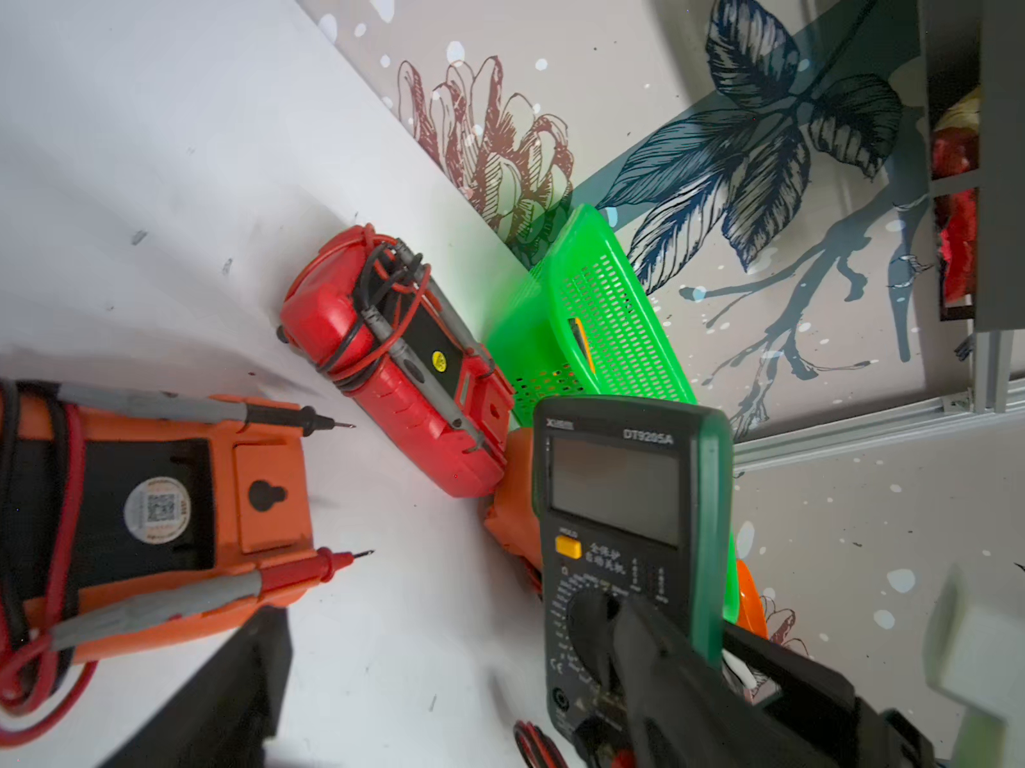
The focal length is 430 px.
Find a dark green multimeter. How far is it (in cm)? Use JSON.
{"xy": [631, 470], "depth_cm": 18.0}
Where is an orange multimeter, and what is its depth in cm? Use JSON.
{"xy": [217, 478], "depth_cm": 16.0}
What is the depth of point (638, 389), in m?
0.58
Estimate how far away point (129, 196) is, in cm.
20.5
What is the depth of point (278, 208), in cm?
27.1
